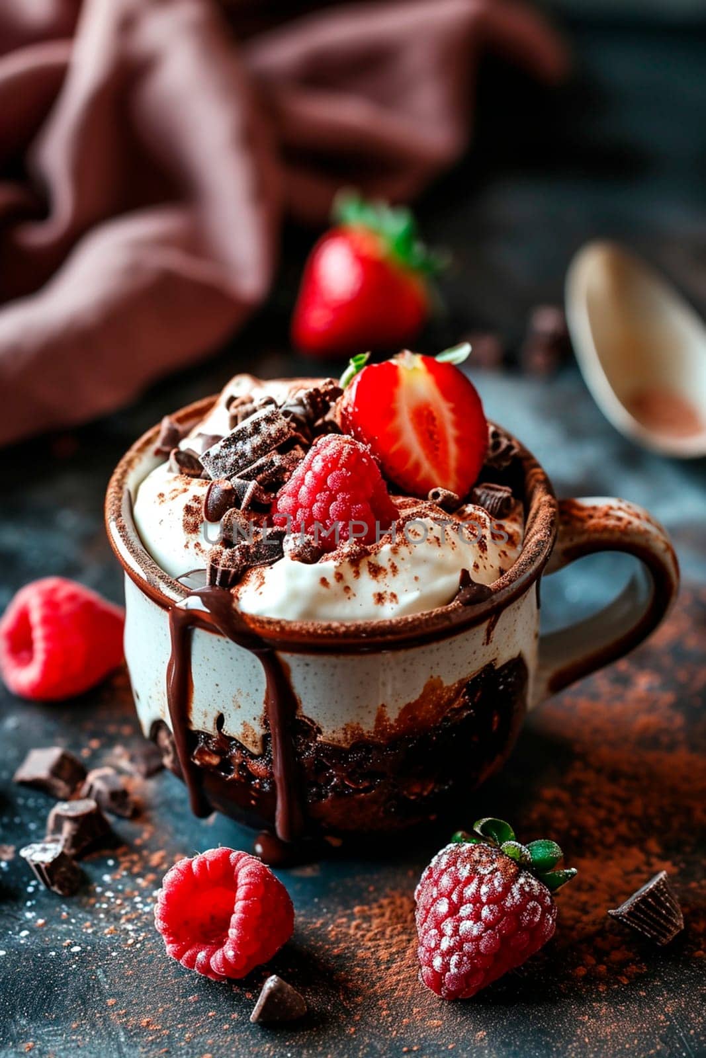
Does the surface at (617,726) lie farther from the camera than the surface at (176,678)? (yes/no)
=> Yes
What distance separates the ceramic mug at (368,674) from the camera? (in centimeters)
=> 33.1 cm
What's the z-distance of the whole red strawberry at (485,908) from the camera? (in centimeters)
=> 33.1 cm
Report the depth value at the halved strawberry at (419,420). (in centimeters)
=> 35.7 cm
